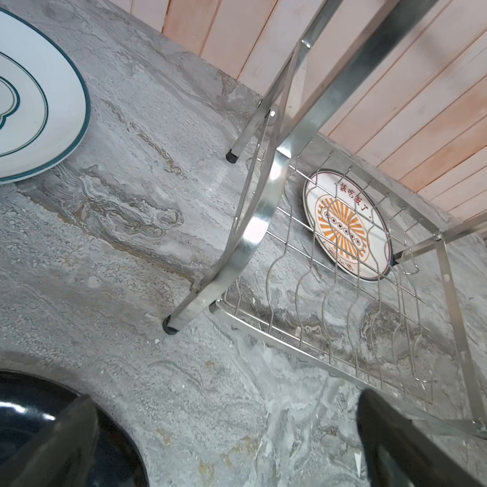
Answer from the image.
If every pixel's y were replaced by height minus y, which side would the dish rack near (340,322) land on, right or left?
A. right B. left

A

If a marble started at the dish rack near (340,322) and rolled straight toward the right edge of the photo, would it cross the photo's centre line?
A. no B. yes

A

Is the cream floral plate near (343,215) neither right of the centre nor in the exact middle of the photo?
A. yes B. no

B

